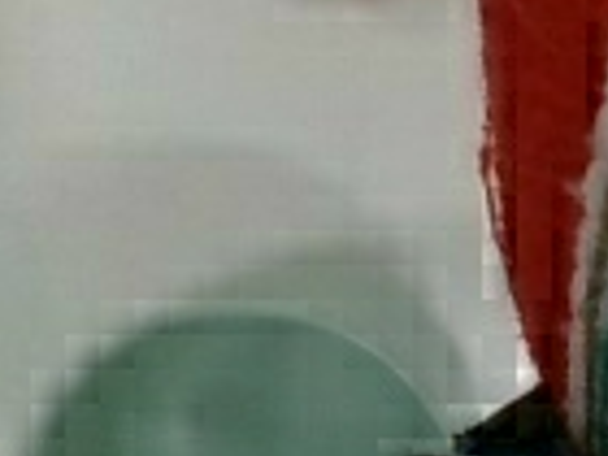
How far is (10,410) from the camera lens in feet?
1.28

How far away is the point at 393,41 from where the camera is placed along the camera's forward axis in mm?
374

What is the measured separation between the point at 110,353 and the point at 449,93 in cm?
11.7

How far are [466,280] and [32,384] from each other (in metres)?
0.12

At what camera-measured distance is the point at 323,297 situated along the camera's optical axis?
1.237 feet

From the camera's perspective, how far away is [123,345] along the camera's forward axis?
0.39 meters

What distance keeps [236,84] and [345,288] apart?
65 mm

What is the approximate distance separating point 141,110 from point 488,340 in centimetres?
11.7

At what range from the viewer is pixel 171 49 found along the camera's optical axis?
0.39 metres

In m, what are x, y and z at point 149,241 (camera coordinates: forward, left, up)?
(0.388, 0.042, -0.003)

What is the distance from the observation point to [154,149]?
390 millimetres

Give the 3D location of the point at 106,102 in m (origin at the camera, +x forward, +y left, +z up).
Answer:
(0.394, 0.055, 0.036)

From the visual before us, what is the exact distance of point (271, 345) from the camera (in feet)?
1.24

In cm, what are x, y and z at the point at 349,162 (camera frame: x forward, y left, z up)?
(37.8, -1.2, 1.8)

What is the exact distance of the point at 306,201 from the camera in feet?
1.25

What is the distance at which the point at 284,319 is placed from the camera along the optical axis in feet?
1.24

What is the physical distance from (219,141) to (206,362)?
0.202 feet

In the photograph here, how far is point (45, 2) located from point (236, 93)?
0.197 feet
